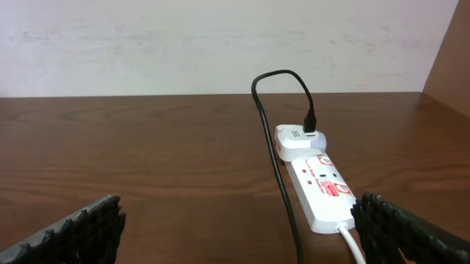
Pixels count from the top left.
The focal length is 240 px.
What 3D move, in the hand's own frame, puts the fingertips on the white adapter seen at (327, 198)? right by 11.2 cm / down by 12.0 cm / forward by 15.3 cm
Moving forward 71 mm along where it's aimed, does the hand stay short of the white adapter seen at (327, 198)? yes
